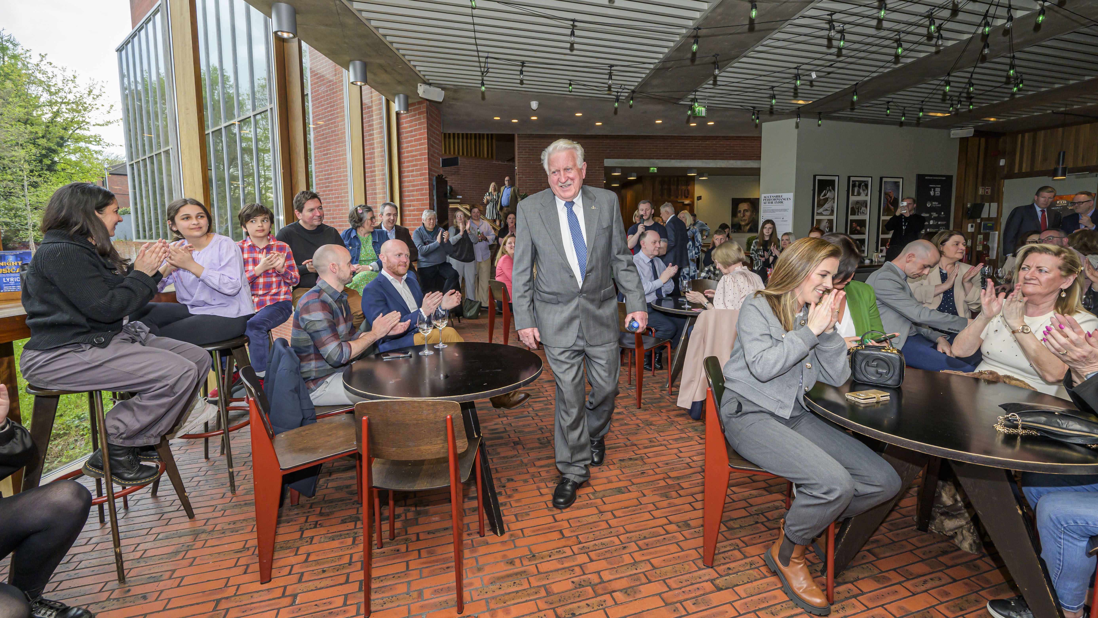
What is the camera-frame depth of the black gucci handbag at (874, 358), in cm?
222.9
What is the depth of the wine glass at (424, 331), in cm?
294.3
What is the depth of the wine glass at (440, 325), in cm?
304.9
